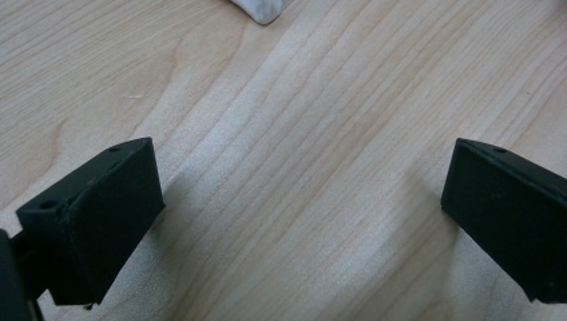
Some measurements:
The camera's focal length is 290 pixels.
[request] The spot at <352, 261> or the spot at <238, 36>: which one is nearer the camera?
[reply] The spot at <352, 261>.
[request] Find the depth of the spot at <4, 151>.
[reply] Approximately 10.0 cm.
[request] Compute the depth of the spot at <95, 145> in camera coordinates.
[reply] Approximately 10.2 cm.
[request] Based on this photo, what's the distance between the spot at <4, 151> and the spot at <15, 300>?
[reply] Approximately 8.3 cm.
[request] how far is the spot at <352, 261> from the spot at <219, 84> in real life
[reply] Approximately 7.9 cm.
[request] What's the camera's distance to the spot at <219, 84>?
[reply] Approximately 11.2 cm.
[request] Tell me the distance from the camera to the spot at <343, 18>.
[reply] Approximately 12.3 cm.
